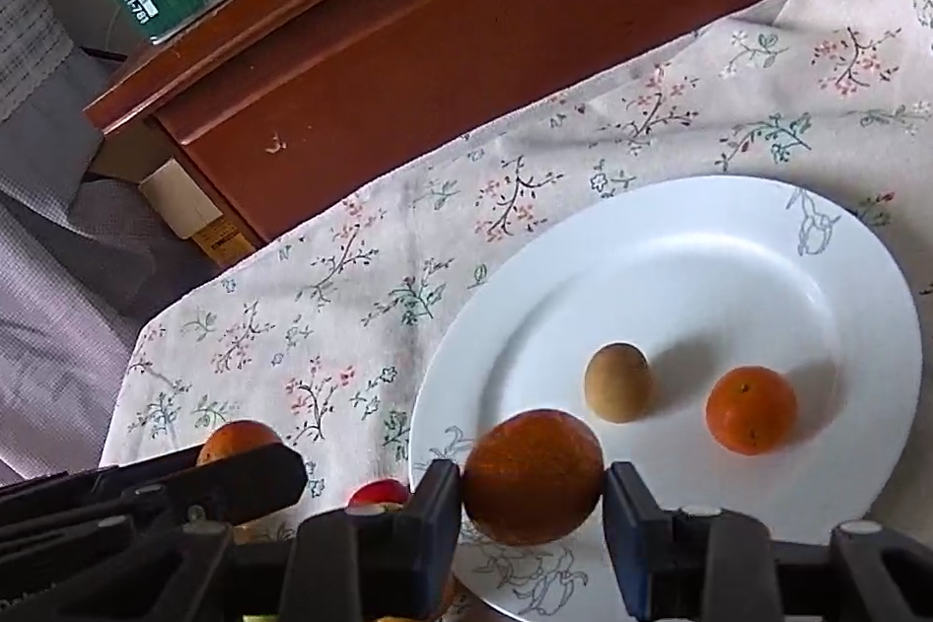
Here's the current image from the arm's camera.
> Using column numbers that increase to the right, is the column of the small tangerine seen at x=751, y=410 the smaller number compared with the darker orange seen at x=534, y=477?
No
> Which side of the darker orange seen at x=534, y=477, left or right in the camera view, faces away from the small tangerine seen at x=751, y=410?
Left
> If the small tangerine seen at x=751, y=410 and the darker orange seen at x=534, y=477 swapped places, would the small tangerine seen at x=751, y=410 end up farther from the camera than it is now?
No
